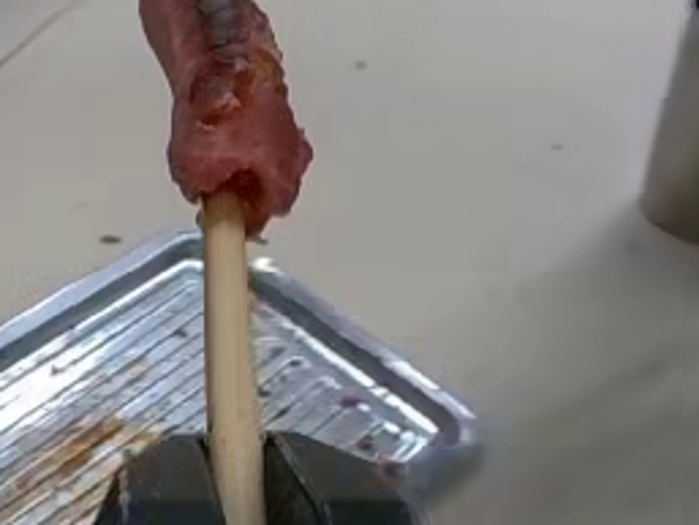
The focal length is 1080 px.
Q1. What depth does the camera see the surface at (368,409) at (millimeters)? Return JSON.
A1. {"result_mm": 332}

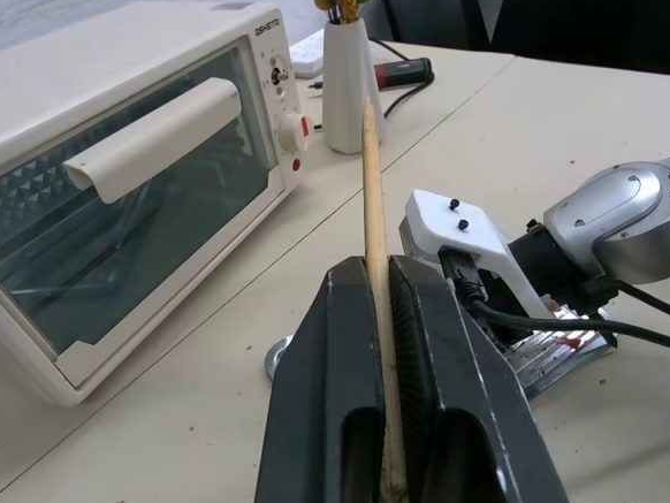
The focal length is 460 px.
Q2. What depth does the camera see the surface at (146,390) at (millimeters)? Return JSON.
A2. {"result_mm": 342}

